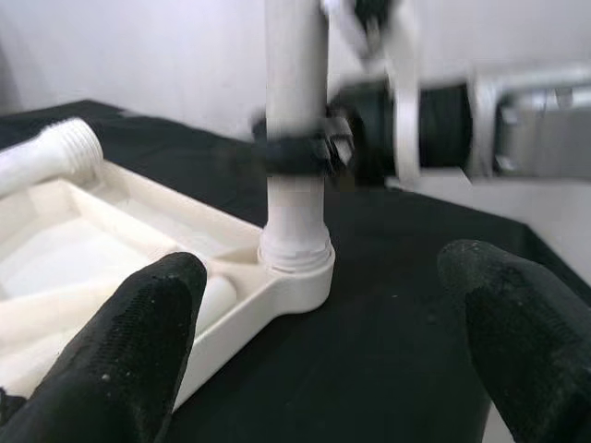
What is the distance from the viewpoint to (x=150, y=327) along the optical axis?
0.07 meters

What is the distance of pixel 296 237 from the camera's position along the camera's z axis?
0.887 ft

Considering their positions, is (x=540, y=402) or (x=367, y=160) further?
(x=367, y=160)

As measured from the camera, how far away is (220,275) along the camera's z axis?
11.01 inches

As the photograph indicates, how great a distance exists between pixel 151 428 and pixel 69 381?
17 millimetres

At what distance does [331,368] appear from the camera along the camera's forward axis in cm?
25.5

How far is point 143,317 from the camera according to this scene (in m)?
0.07

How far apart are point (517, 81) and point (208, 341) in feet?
0.72

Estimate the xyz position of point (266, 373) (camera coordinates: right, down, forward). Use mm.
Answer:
(-22, 102, 252)

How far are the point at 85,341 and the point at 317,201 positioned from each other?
0.692 feet

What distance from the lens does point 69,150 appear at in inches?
15.74

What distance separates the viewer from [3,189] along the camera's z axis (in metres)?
0.36

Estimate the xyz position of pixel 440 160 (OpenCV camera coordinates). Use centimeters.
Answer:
(7.7, -3.3, 20.4)

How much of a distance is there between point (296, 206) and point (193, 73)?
19.00 inches

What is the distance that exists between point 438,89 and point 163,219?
298 mm

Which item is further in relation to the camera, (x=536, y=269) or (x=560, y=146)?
(x=560, y=146)

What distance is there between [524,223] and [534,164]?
0.881ft

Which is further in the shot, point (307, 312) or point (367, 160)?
point (307, 312)

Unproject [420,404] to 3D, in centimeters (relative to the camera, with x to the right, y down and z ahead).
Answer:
(7.6, 11.5, 23.4)

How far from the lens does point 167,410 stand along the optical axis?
7.2 centimetres

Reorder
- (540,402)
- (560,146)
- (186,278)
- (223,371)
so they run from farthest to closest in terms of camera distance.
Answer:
(223,371)
(560,146)
(186,278)
(540,402)

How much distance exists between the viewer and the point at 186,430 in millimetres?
218

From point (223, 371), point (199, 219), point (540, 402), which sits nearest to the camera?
point (540, 402)
